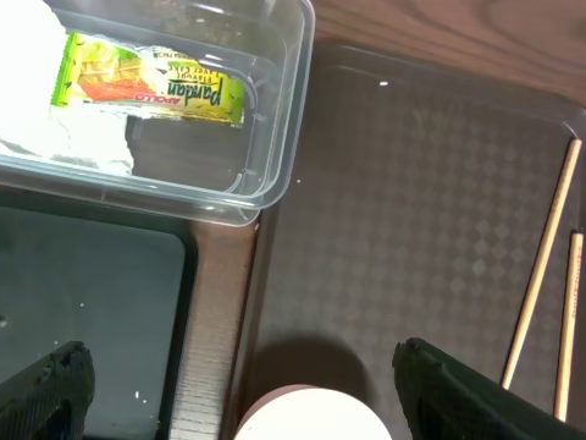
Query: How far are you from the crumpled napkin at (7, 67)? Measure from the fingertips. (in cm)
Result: 27.6 centimeters.
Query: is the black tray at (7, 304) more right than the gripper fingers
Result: No.
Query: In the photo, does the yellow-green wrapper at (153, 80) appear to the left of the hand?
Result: Yes.
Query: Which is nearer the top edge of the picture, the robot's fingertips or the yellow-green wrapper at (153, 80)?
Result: The yellow-green wrapper at (153, 80).
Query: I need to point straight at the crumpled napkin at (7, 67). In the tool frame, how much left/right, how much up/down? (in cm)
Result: Left: 16.1 centimeters, then up: 4.8 centimeters.
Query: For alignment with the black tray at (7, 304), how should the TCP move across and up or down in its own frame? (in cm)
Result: Left: 17.2 centimeters, then down: 11.1 centimeters.
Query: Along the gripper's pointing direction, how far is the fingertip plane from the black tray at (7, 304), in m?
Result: 0.163 meters.
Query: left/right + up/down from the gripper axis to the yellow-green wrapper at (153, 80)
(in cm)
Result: Left: 6.6 centimeters, then up: 3.6 centimeters.
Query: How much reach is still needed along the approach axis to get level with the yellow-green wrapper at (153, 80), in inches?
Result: 9.6 inches.
